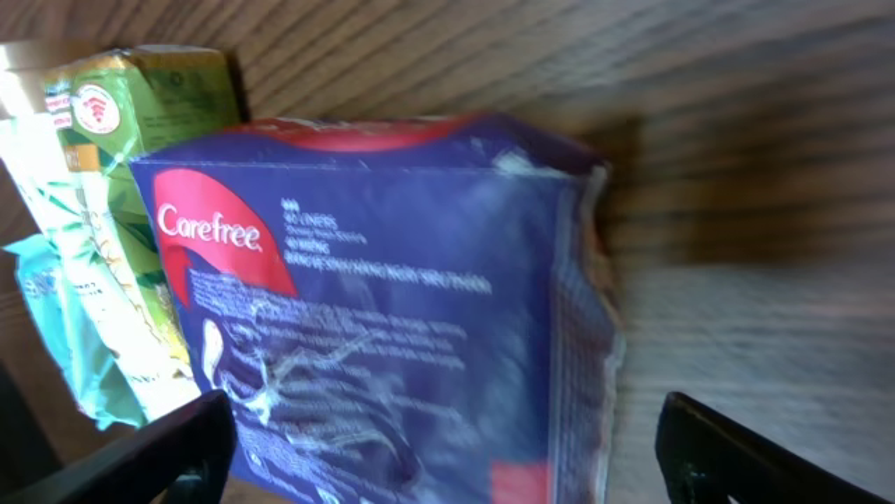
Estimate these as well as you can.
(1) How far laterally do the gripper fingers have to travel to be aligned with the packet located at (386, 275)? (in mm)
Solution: left: 11mm
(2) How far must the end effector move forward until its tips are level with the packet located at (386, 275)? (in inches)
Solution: 0.4in
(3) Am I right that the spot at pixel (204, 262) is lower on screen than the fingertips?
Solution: no
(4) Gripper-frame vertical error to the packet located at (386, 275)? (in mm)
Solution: up: 29mm
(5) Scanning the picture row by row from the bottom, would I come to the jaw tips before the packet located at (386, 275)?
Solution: yes
